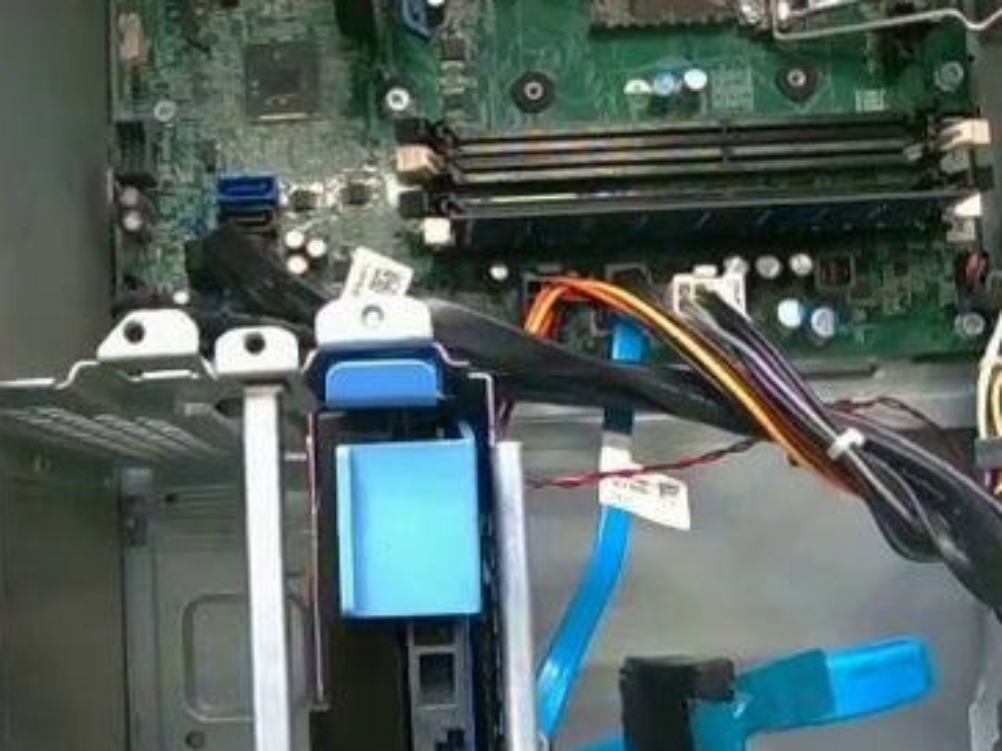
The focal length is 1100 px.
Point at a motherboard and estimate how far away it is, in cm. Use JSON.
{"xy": [454, 53], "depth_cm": 31.0}
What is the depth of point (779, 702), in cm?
19.8
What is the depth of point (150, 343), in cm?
16.4
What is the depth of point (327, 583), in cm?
16.6
